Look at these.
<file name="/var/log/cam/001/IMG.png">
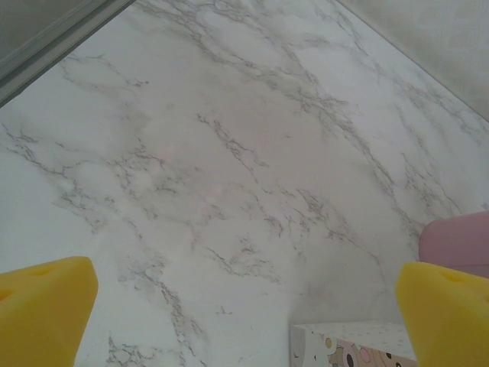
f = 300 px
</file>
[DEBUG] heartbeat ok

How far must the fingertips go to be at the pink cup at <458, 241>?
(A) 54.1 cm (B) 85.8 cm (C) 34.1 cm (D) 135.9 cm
(C) 34.1 cm
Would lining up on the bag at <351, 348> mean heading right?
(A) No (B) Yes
(B) Yes
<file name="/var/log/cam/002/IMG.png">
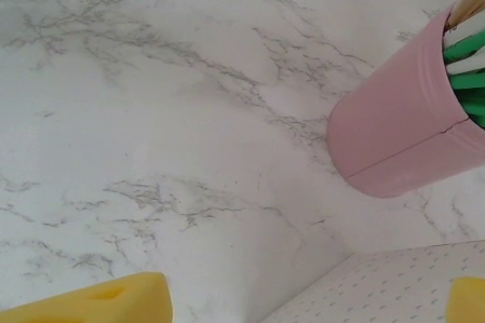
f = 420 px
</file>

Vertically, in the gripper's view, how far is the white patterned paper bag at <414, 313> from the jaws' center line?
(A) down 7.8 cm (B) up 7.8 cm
(A) down 7.8 cm
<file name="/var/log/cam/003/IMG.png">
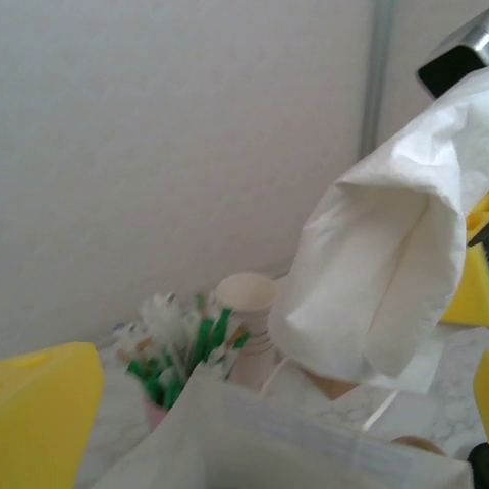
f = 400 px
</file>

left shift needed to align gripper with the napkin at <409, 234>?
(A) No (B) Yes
(A) No
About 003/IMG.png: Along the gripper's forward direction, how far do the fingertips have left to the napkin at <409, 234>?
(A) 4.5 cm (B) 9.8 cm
(A) 4.5 cm
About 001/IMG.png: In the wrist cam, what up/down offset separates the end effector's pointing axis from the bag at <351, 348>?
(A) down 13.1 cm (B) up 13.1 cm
(A) down 13.1 cm
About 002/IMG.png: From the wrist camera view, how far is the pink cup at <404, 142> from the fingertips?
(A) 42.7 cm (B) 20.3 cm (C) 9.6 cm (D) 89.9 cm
(B) 20.3 cm
